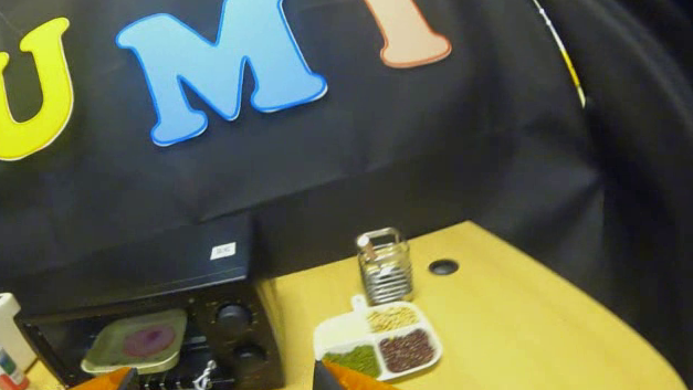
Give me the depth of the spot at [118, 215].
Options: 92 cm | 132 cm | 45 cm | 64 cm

64 cm

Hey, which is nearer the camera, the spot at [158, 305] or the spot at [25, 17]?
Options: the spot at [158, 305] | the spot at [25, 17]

the spot at [158, 305]

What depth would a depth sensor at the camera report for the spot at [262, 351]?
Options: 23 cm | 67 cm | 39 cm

39 cm

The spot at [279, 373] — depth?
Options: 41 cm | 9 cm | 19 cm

41 cm

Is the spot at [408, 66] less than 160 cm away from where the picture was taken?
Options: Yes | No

Yes

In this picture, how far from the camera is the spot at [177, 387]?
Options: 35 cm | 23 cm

35 cm

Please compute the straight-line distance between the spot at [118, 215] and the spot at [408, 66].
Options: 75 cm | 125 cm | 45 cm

75 cm

